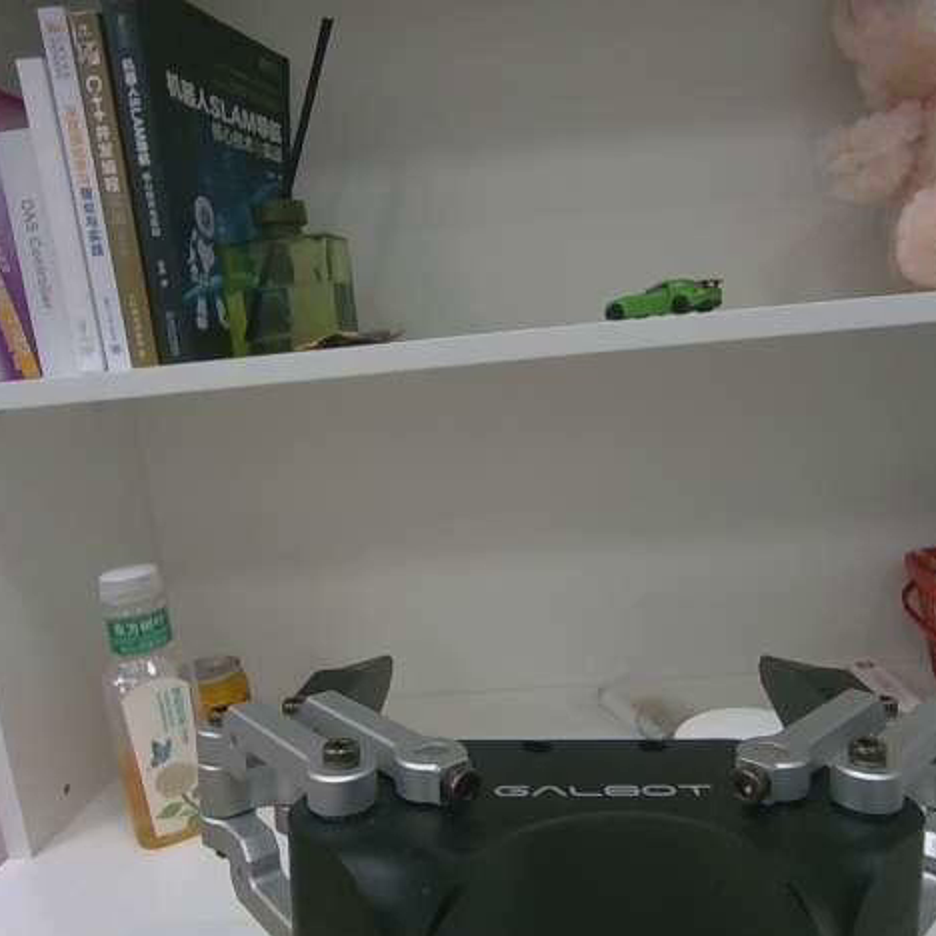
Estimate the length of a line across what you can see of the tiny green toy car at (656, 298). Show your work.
True size ≈ 7.6 cm
Opposite edges: (609, 304), (720, 292)
Apparent size = √((720 - 609)² + (304 - 292)²) = 112 px
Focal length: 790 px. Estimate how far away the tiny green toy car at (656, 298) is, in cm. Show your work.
Depth = focal length · true size / apparent size = 790 · 7.6 / 112 = 53.6 cm
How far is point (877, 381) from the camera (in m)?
0.716
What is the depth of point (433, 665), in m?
0.791
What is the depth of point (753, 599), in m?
0.761
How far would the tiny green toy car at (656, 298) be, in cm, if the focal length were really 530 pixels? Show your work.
Depth = focal length · true size / apparent size = 530 · 7.6 / 112 = 36.0 cm
